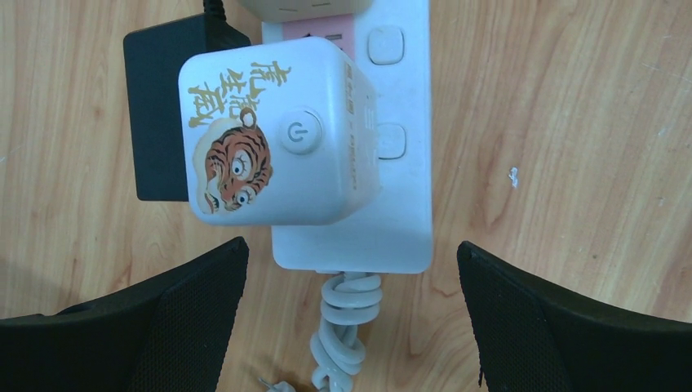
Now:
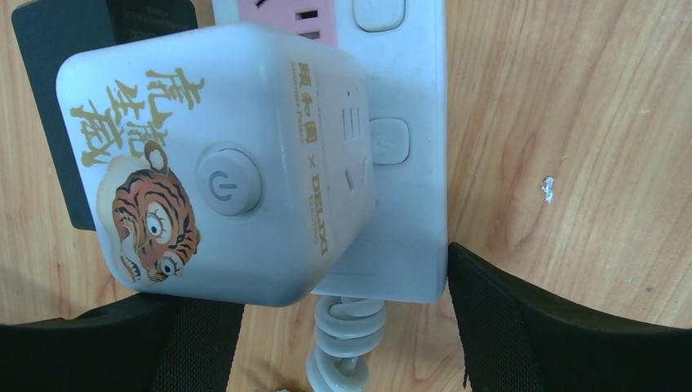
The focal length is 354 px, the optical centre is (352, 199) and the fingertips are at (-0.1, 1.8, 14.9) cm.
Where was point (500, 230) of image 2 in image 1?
[479, 212]
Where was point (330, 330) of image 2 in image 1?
[336, 301]
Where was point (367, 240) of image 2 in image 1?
[369, 218]
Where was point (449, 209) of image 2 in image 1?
[435, 195]
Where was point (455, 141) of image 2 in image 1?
[442, 142]
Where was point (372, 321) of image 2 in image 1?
[372, 294]
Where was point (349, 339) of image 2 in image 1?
[352, 309]
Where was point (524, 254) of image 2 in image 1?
[498, 230]
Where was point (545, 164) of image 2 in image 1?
[510, 157]
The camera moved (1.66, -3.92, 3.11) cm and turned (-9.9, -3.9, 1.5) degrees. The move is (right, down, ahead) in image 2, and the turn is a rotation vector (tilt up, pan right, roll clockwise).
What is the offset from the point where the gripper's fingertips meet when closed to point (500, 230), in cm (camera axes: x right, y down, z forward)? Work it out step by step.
Same point in image 1: (479, 212)
Lens distortion: small
Without the rotation = (479, 212) rotated by (9.9, 3.9, -1.5) degrees = (508, 146)
Disparity in y = 146 - 230 = -84 px
Pixels from centre = 146 - 199 = -53 px
Depth = (focal length × move down - pixels from centre × move ahead) / disparity = (354 × (-3.92) - (-53) × 3.11) / (-84) = (-1387.68 - (-164.83)) / (-84) = -1222.85 / (-84) = 14.6 cm
Right of the camera = (x - centre x) × depth / focal length = (500 - 352) × 14.6 / 354 = 6.1 cm
Down from the camera = (y - centre y) × depth / focal length = (230 - 199) × 14.6 / 354 = 1.3 cm
From the fingertips = (right, down, depth) - fingertips = (6.1, 1.3, 14.6) - (-0.1, 1.8, 14.9) = (6.2, -0.5, -0.3) cm
Between the fingers? no
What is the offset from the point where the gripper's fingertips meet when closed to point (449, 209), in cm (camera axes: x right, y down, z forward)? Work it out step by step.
Same point in image 1: (435, 195)
Lens distortion: small
Without the rotation = (435, 195) rotated by (9.9, 3.9, -1.5) degrees = (462, 130)
Disparity in y = 130 - 209 = -79 px
Pixels from centre = 130 - 199 = -69 px
Depth = (focal length × move down - pixels from centre × move ahead) / disparity = (354 × (-3.92) - (-69) × 3.11) / (-79) = (-1387.68 - (-214.59)) / (-79) = -1173.09 / (-79) = 14.8 cm
Right of the camera = (x - centre x) × depth / focal length = (449 - 352) × 14.8 / 354 = 4.1 cm
Down from the camera = (y - centre y) × depth / focal length = (209 - 199) × 14.8 / 354 = 0.4 cm
From the fingertips = (right, down, depth) - fingertips = (4.1, 0.4, 14.8) - (-0.1, 1.8, 14.9) = (4.2, -1.4, -0.1) cm
Between the fingers? maybe
